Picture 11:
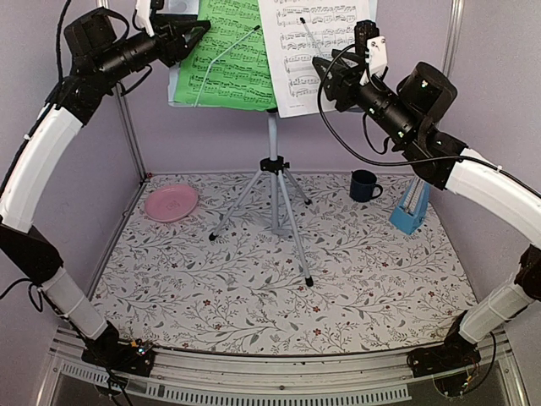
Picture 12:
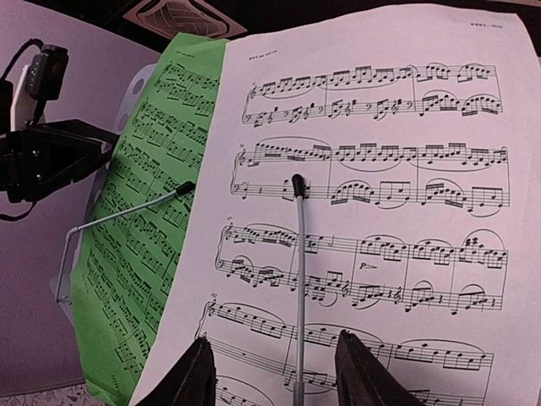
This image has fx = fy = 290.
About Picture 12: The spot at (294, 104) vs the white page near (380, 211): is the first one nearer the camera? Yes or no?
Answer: No
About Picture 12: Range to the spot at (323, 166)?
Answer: 14.2 centimeters
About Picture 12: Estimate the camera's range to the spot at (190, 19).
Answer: 232.3 centimeters
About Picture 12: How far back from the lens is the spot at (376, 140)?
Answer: 13.2 centimeters
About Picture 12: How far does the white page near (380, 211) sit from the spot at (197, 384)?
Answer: 10.0 centimeters
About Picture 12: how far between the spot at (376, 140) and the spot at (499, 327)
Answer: 10.3 centimeters
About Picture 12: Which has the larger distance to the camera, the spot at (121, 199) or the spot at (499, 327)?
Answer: The spot at (121, 199)
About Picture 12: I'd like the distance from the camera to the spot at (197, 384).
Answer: 7.2 centimeters
